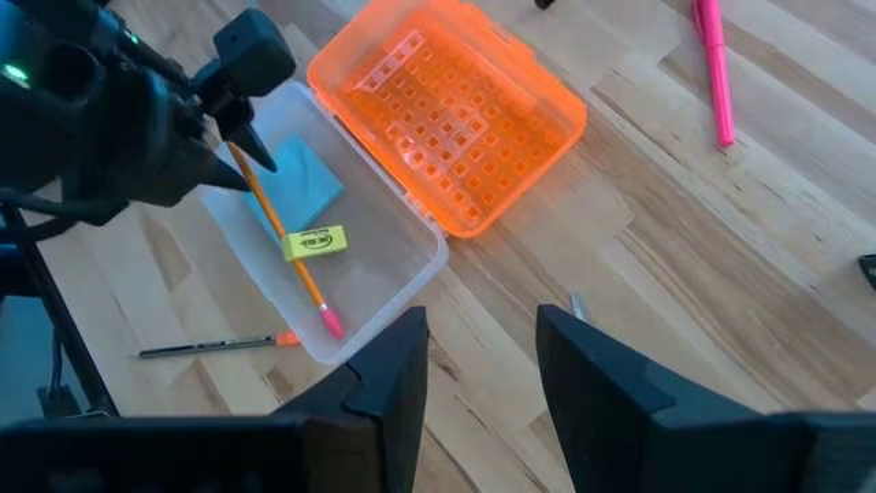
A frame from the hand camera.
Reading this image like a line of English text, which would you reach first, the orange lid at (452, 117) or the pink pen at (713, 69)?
the orange lid
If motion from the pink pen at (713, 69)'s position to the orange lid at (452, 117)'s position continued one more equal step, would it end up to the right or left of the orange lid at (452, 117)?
left
